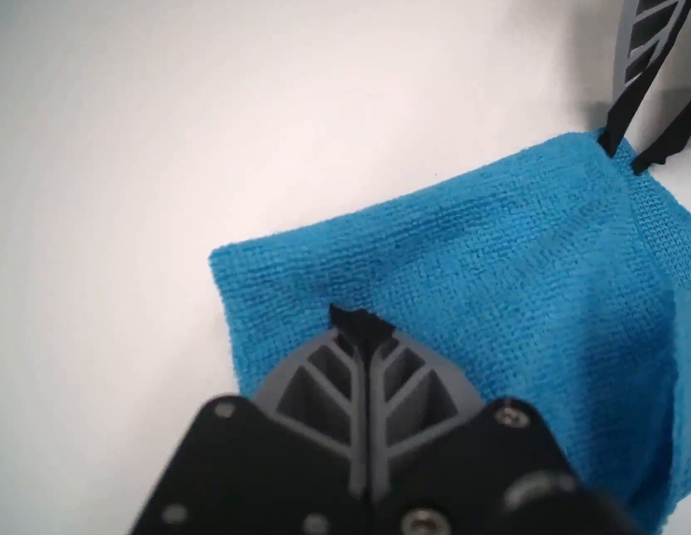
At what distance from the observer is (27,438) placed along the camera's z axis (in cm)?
13.2

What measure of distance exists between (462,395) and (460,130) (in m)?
0.109

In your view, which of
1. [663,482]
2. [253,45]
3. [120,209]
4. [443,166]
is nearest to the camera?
[663,482]

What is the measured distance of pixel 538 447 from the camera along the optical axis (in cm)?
6.5

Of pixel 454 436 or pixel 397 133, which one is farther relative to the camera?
pixel 397 133

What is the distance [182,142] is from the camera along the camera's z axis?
0.185 m

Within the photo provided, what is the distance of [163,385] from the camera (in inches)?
5.16

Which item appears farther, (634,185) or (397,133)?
(397,133)

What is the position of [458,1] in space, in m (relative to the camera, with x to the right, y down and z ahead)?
(0.061, -0.143, 0.194)

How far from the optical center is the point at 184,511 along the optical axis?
5.6 centimetres

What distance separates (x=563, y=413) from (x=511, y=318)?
28mm

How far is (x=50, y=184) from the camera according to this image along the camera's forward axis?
194 millimetres

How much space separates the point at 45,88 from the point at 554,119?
0.316m

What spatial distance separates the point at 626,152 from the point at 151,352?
0.588 feet

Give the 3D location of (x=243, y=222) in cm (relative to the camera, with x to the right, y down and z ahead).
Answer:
(-3.9, -1.7, 15.4)

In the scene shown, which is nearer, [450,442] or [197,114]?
[450,442]

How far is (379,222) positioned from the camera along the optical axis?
5.08 inches

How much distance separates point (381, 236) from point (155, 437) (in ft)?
0.309

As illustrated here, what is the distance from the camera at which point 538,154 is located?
136 millimetres

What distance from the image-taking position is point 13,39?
0.324m

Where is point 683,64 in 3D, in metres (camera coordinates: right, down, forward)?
(0.150, -0.087, 0.143)

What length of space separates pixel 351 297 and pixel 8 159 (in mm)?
236

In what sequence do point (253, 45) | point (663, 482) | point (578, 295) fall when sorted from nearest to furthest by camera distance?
point (663, 482), point (578, 295), point (253, 45)
